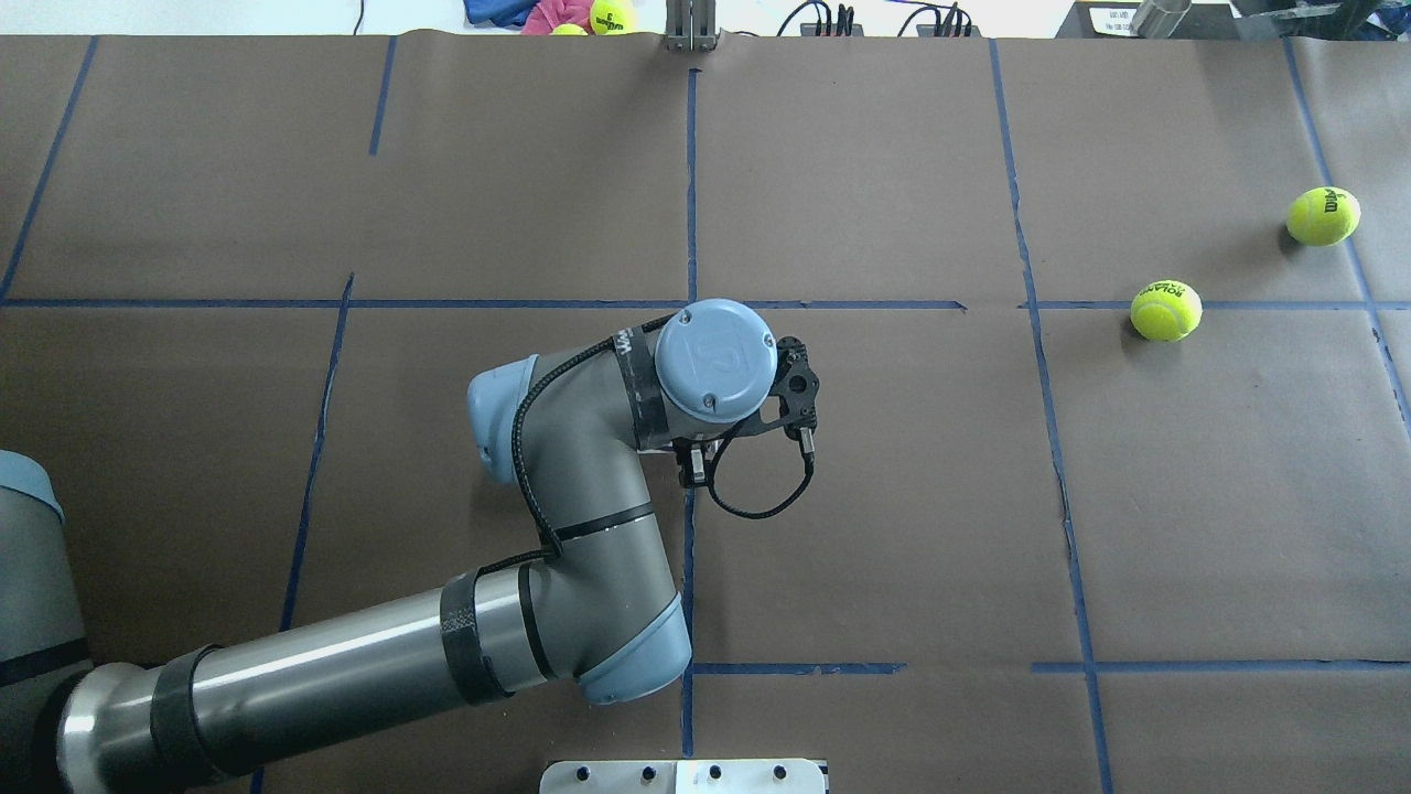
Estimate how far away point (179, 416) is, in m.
0.843
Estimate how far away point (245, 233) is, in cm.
93.2
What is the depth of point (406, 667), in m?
0.466
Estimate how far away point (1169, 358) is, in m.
0.878
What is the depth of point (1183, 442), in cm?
84.4
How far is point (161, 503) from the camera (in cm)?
80.9
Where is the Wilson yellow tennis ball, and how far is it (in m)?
(1320, 215), 0.890 m
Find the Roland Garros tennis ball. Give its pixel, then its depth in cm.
(1162, 310), 83.6 cm
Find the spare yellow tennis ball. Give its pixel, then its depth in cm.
(607, 17), 112.1 cm
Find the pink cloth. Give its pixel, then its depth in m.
(548, 14), 1.158 m
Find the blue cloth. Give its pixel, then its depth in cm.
(481, 13), 117.4 cm
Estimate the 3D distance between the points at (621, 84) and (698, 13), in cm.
13.2
